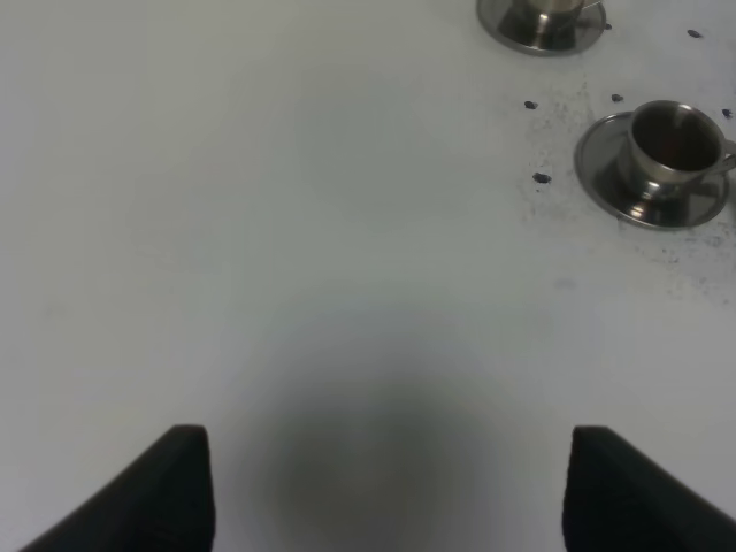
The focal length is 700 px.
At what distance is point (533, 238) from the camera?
41.4cm

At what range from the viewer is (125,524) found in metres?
0.09

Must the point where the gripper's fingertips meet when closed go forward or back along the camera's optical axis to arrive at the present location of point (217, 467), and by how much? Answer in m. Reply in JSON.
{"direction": "back", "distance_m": 0.022}

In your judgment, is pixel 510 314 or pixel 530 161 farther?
pixel 530 161

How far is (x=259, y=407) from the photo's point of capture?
13.72 inches

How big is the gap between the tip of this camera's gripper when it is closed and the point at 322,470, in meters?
0.22

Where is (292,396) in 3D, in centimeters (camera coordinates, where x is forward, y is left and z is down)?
(35.3, 4.1, 5.9)

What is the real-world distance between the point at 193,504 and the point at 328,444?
0.25 metres

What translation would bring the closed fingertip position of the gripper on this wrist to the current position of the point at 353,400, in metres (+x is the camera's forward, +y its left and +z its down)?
(0.230, 0.014, 0.031)

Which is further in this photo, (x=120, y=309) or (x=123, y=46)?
(x=123, y=46)

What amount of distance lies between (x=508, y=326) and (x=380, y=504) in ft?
0.39

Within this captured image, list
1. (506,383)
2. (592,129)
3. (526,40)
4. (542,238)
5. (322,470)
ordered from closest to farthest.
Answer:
(322,470) < (506,383) < (542,238) < (592,129) < (526,40)

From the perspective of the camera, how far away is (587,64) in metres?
0.50

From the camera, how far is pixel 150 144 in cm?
43.5

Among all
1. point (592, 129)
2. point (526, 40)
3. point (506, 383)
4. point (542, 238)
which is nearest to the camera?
point (506, 383)

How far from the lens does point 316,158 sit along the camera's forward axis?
0.44m

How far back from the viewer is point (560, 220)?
423 mm

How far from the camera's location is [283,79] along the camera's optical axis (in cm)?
47.2

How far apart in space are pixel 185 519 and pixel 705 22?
563 millimetres

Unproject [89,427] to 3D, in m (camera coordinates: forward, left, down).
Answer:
(0.338, 0.137, 0.071)

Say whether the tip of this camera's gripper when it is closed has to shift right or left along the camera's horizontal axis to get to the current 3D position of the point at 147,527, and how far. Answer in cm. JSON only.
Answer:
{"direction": "left", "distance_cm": 3.1}

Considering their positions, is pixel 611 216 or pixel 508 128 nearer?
pixel 611 216

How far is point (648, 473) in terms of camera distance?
10.2 cm

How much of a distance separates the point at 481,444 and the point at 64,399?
206mm

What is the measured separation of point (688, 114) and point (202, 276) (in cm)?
29.8

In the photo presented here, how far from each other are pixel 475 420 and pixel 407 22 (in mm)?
305

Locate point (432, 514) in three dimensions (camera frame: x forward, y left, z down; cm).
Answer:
(32.5, -2.7, 10.9)
